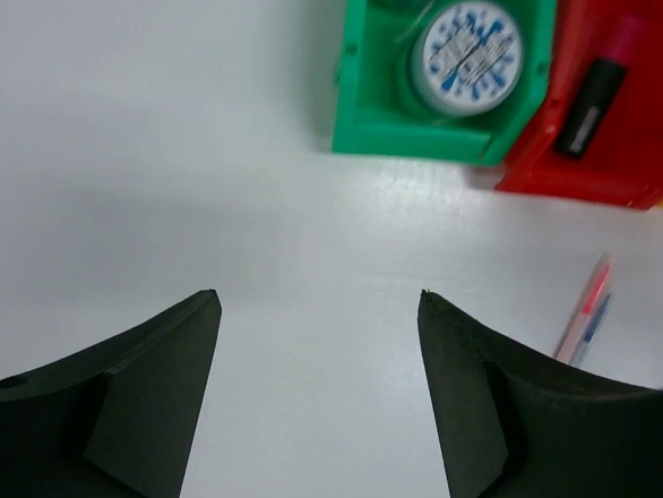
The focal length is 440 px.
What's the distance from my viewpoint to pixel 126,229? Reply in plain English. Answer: 12.8 in from the camera.
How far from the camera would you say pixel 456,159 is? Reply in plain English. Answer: Pixel 456,159 sits about 12.2 in away.
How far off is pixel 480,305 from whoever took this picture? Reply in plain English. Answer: Pixel 480,305 sits about 14.2 in away.
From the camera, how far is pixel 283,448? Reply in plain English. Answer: Roughly 14.5 in from the viewpoint.
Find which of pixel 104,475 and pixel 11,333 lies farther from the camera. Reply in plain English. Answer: It would be pixel 11,333.
